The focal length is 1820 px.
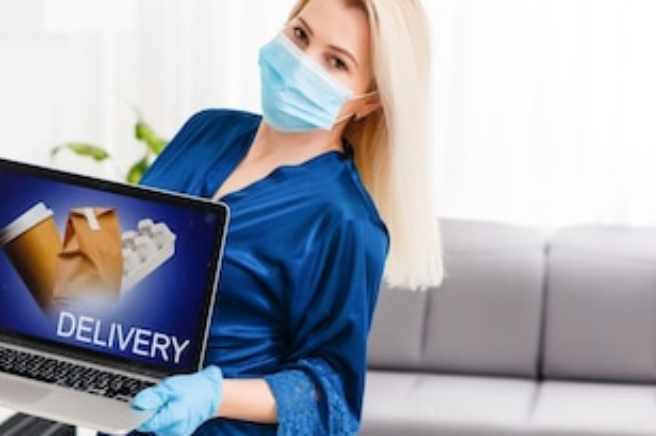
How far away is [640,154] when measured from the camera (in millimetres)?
5067

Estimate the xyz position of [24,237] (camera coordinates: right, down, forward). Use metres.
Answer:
(-0.39, 0.02, 2.32)

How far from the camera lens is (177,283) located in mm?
2165

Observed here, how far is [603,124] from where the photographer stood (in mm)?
5079

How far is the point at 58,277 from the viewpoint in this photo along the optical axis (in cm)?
230

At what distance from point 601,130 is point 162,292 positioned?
3.07m

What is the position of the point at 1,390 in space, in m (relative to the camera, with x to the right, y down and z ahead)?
(-0.39, 0.21, 2.19)

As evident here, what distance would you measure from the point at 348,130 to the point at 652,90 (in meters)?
2.84

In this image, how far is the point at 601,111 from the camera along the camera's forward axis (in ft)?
16.6

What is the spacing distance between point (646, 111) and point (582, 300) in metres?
0.60

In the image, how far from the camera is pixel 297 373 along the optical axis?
2.15m

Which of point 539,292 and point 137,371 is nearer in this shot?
point 137,371

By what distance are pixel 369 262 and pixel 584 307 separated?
9.04 ft

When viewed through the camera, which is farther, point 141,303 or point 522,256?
point 522,256

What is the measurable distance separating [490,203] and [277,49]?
290cm

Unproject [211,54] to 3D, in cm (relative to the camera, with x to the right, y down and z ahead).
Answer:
(-33, -47, 520)

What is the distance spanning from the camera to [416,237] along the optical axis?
2304 mm

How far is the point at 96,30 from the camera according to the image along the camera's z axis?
4.42 meters

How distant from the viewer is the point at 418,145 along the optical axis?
2.26 metres

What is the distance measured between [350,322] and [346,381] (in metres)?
0.08
